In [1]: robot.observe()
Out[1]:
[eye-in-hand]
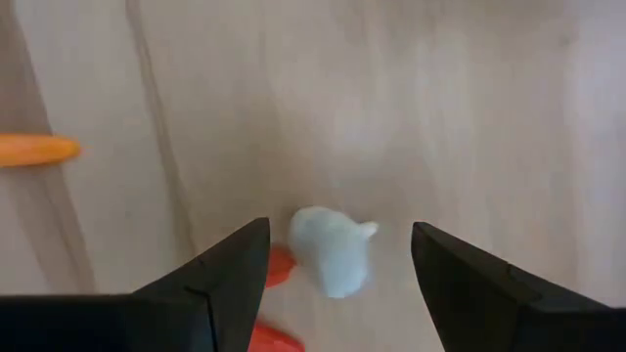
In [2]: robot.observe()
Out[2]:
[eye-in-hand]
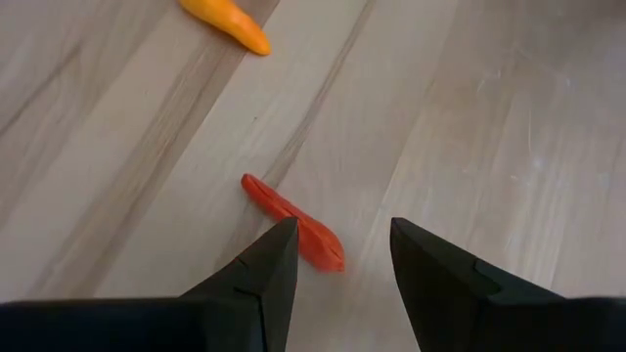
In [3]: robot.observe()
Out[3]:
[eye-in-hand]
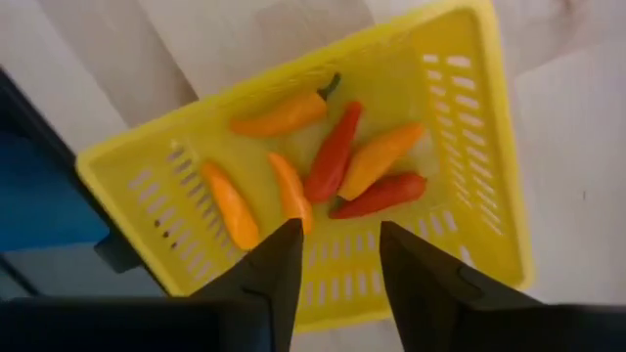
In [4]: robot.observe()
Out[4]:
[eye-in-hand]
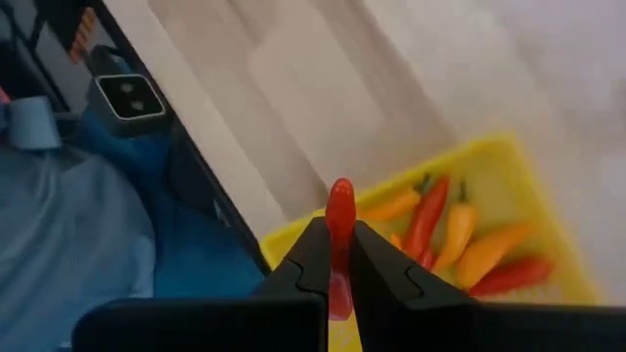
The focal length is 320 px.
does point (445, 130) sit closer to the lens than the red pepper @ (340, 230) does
No.
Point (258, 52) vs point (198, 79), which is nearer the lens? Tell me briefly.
Closer: point (258, 52)
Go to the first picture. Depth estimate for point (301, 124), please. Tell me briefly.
Roughly 14.2 cm from the viewpoint.
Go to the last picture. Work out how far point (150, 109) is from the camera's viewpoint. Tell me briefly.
Somewhere near 26.9 cm.
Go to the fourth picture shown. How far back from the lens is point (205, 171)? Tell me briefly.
About 28.8 cm from the camera.
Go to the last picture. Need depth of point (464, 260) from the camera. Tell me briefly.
I'd say 18.6 cm.
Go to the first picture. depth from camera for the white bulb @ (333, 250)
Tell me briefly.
About 12.6 cm.
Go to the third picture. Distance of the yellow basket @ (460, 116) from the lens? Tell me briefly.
Close to 11.8 cm.
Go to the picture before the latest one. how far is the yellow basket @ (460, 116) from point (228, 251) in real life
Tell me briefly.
Roughly 13.7 cm.
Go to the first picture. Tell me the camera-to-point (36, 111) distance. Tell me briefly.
Close to 13.2 cm.
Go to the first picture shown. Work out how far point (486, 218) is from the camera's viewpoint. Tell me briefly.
Maybe 15.5 cm.
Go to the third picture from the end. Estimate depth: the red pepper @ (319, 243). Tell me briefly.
It's roughly 13.4 cm from the lens.
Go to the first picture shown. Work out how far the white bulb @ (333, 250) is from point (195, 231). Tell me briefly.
The distance is about 6.4 cm.
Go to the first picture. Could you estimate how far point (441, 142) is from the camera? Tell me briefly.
14.8 cm from the camera.
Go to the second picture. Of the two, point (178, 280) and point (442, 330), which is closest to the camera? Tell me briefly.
Point (442, 330) is nearer the lens.
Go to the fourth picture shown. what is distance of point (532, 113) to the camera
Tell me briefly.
About 16.2 cm.
